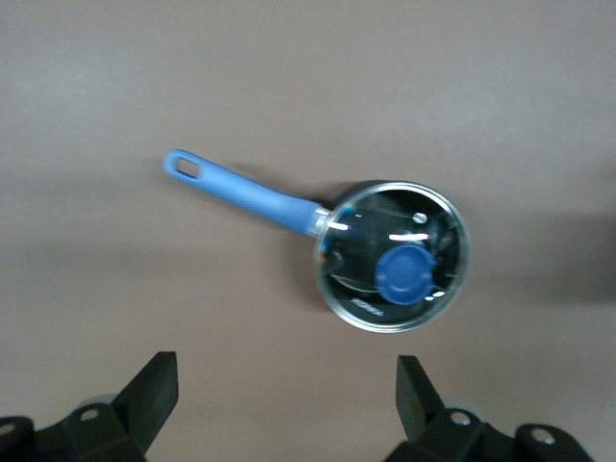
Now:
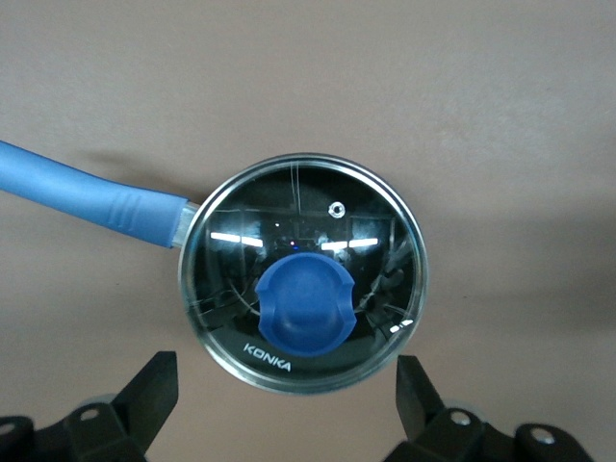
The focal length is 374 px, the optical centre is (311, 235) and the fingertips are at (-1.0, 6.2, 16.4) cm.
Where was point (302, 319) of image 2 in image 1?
[401, 282]
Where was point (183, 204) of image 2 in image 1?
[315, 207]
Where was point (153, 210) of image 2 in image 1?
[300, 211]
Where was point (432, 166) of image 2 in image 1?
[469, 184]
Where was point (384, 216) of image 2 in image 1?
[448, 223]
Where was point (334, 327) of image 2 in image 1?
[418, 288]
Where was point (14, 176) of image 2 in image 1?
[227, 189]
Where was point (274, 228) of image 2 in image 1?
[380, 227]
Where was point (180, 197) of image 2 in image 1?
[313, 202]
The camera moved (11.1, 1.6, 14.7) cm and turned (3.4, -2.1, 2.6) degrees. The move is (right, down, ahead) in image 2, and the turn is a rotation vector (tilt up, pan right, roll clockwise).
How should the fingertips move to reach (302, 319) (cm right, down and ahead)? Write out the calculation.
Match in image 1: (401, 282)
Lens distortion: small
With the camera's turn undone = (401, 282) rotated by (-3.4, 2.1, -2.6) degrees = (419, 301)
Shift in x = 419 - 302 = 117 px
Pixels from centre = 419 - 311 = 108 px
Depth = (focal length * move right - pixels from centre * move ahead) / shift = (374 * 11.1 - 108 * 14.7) / 117 = (4151.4 - 1587.6) / 117 = 2563.8 / 117 = 21.9 cm
Right of the camera = (x - centre x) * depth / focal length = (302 - 311) * 21.9 / 374 = -0.5 cm
Down from the camera = (y - centre y) * depth / focal length = (319 - 235) * 21.9 / 374 = 4.9 cm
Offset = (right, down, depth) - fingertips = (-0.5, 4.9, 21.9) - (-1.0, 6.2, 16.4) = (0.5, -1.3, 5.5) cm
Between the fingers? no
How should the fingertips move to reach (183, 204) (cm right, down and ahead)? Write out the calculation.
Match in image 1: (315, 207)
Lens distortion: small
With the camera's turn undone = (315, 207) rotated by (-3.4, 2.1, -2.6) degrees = (328, 229)
Shift in x = 328 - 183 = 145 px
Pixels from centre = 328 - 311 = 17 px
Depth = (focal length * move right - pixels from centre * move ahead) / shift = (374 * 11.1 - 17 * 14.7) / 145 = (4151.4 - 249.9) / 145 = 3901.5 / 145 = 26.9 cm
Right of the camera = (x - centre x) * depth / focal length = (183 - 311) * 26.9 / 374 = -9.2 cm
Down from the camera = (y - centre y) * depth / focal length = (204 - 235) * 26.9 / 374 = -2.2 cm
Offset = (right, down, depth) - fingertips = (-9.2, -2.2, 26.9) - (-1.0, 6.2, 16.4) = (-8.2, -8.4, 10.5) cm
Between the fingers? no
